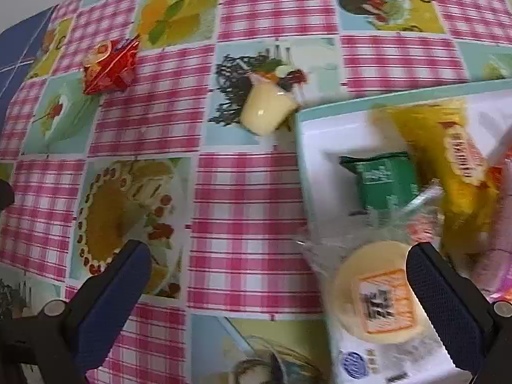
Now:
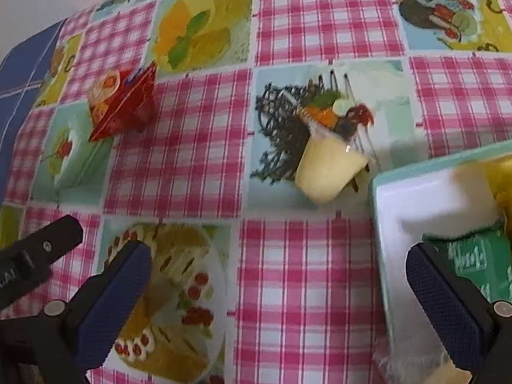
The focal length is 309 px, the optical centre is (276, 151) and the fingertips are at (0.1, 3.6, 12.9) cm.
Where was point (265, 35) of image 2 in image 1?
[227, 19]
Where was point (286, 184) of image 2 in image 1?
[235, 125]
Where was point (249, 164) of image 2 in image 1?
[208, 112]
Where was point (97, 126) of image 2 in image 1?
[89, 83]
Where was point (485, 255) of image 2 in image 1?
[391, 173]
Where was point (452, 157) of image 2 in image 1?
[363, 99]
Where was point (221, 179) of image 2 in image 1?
[186, 124]
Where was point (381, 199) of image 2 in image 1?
[306, 132]
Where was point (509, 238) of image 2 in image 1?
[416, 165]
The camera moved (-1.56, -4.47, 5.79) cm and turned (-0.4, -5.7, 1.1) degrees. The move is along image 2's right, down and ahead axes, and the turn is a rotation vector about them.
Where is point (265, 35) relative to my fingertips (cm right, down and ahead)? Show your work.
Match in image 1: (227, 19)
Lens distortion: too large to triangulate
Estimated depth ≈ 26.1 cm
Right of the camera ≈ -1.0 cm
Down from the camera ≈ -10.4 cm
From the fingertips = (right, down, depth) - fingertips = (-1.0, -10.4, 26.1) - (0.1, 3.6, 12.9) = (-1.1, -14.0, 13.2) cm
If I closed now, would that point be between the fingertips? no
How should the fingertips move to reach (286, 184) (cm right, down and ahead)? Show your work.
Match in image 1: (235, 125)
Lens distortion: small
With the camera's turn undone = (235, 125) rotated by (0.4, 5.7, -1.1) degrees = (265, 124)
Shift in y = 124 - 184 = -60 px
Pixels from centre = 124 - 151 = -27 px
Depth = (focal length * move down - pixels from centre * move ahead) / shift = (309 * (-4.47) - (-27) * 5.79) / (-60) = (-1381.23 - (-156.33)) / (-60) = -1224.9 / (-60) = 20.4 cm
Right of the camera = (x - centre x) * depth / focal length = (286 - 276) * 20.4 / 309 = 0.7 cm
Down from the camera = (y - centre y) * depth / focal length = (184 - 151) * 20.4 / 309 = 2.2 cm
From the fingertips = (right, down, depth) - fingertips = (0.7, 2.2, 20.4) - (0.1, 3.6, 12.9) = (0.6, -1.4, 7.5) cm
If I closed now, would that point be between the fingertips? no
